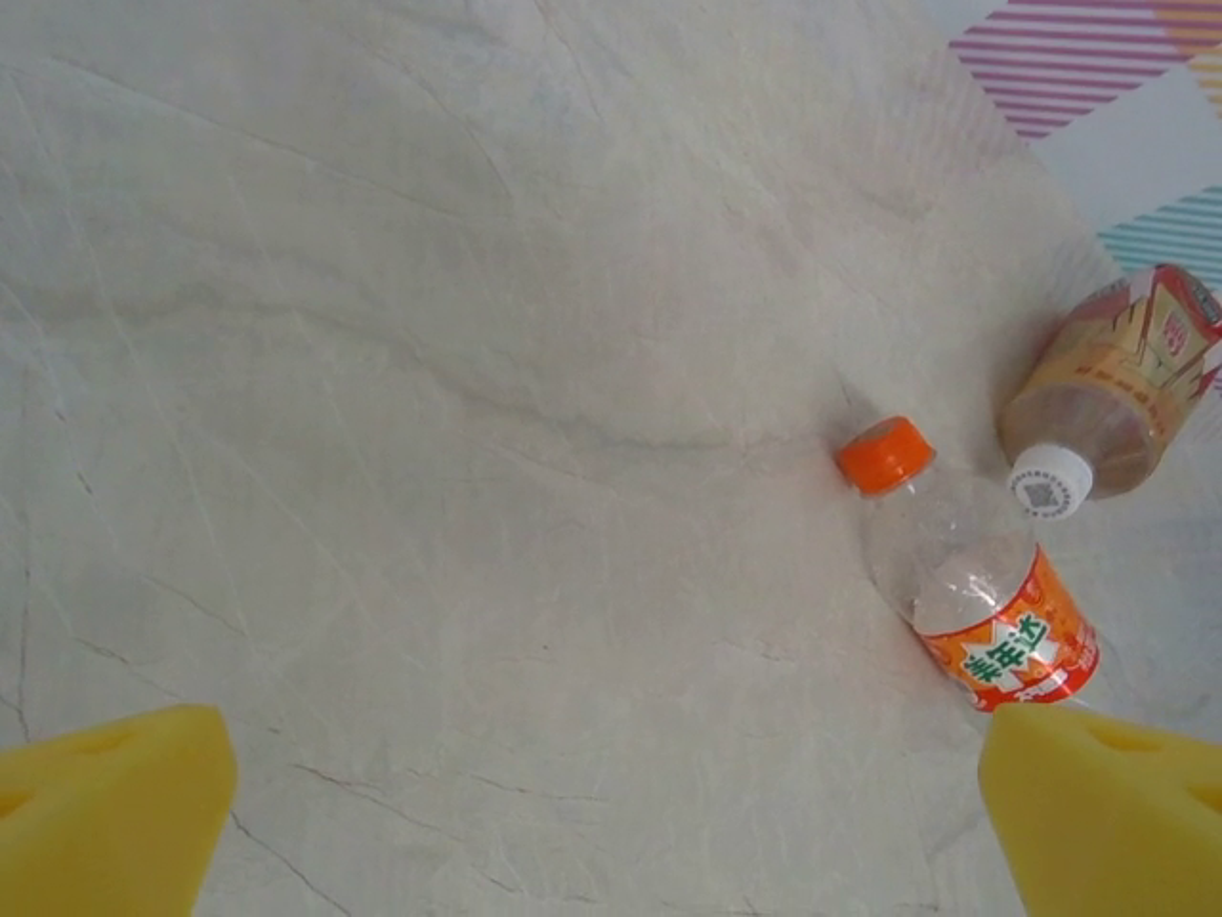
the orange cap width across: 0.03 metres
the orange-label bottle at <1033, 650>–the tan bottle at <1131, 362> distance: 0.18 metres
